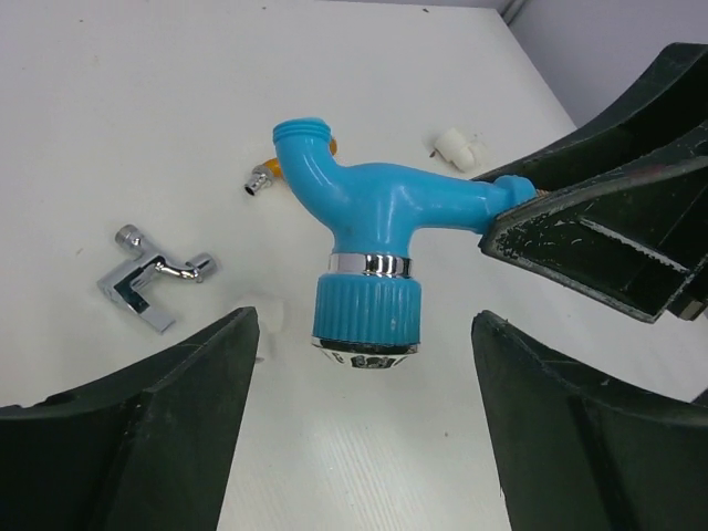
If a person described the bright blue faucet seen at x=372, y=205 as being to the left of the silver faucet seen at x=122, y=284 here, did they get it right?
No
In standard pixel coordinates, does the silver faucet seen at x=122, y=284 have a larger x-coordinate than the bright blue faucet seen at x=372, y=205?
No
